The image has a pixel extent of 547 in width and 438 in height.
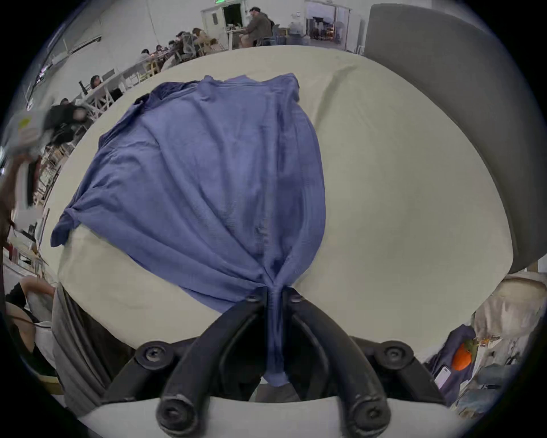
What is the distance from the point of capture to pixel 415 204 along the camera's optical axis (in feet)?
0.454

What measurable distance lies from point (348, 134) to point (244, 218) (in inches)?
6.72

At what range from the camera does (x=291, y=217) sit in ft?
0.601

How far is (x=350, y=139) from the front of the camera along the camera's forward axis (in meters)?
0.174

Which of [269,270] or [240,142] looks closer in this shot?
[269,270]

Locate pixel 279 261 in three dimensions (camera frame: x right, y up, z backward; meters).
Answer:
(0.007, -0.045, -0.171)

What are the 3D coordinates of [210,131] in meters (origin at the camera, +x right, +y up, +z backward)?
(-0.107, 0.149, -0.235)

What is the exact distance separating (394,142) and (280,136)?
170 millimetres

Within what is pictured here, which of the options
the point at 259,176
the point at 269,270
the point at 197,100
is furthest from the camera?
the point at 197,100

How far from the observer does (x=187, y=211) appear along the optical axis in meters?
0.194

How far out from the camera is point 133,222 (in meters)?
0.186

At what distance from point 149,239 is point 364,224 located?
26.5 cm

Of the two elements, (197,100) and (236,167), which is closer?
(236,167)

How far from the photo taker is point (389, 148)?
168 millimetres

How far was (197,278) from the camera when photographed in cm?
17.3

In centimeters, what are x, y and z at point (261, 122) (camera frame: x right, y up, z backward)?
(-1.9, 15.5, -23.1)

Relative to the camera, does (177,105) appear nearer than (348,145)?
No

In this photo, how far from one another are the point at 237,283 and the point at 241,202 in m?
0.093

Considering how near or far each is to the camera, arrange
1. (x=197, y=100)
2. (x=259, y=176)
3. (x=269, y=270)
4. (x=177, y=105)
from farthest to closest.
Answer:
(x=197, y=100), (x=177, y=105), (x=259, y=176), (x=269, y=270)

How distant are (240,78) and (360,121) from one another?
0.269 meters

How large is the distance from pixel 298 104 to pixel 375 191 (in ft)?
0.588

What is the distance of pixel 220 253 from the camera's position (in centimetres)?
17.8

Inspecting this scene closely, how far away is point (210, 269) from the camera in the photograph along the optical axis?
17.3 cm
